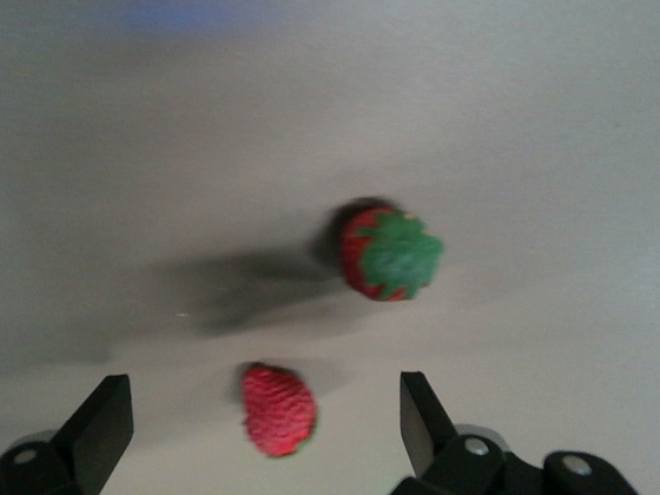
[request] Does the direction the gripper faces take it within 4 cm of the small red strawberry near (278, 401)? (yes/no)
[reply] Yes.
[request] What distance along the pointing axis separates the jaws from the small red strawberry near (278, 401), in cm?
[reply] It's 2.0 cm.
